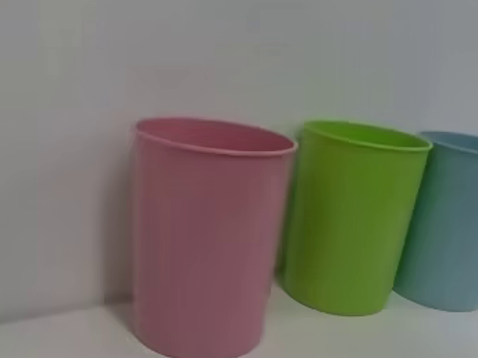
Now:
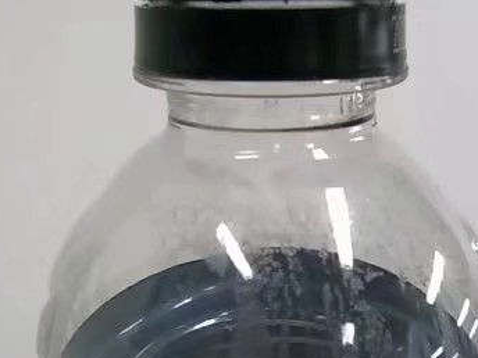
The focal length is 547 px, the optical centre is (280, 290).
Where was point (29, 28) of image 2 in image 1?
out of view
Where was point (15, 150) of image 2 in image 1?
out of view
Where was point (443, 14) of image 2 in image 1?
out of view
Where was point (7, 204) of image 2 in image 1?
out of view
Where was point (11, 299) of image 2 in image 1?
out of view
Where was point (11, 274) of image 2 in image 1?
out of view
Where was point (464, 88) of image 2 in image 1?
out of view
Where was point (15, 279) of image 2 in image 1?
out of view
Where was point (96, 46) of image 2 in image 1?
out of view
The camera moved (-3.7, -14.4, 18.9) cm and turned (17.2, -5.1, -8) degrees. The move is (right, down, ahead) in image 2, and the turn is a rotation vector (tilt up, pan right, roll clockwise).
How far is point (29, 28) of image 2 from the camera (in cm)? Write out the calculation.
Match in image 1: out of view, so can't triangulate
Depth by eye ≈ 31.2 cm
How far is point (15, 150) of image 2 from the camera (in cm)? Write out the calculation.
Match in image 1: out of view, so can't triangulate
Depth by eye ≈ 32.1 cm
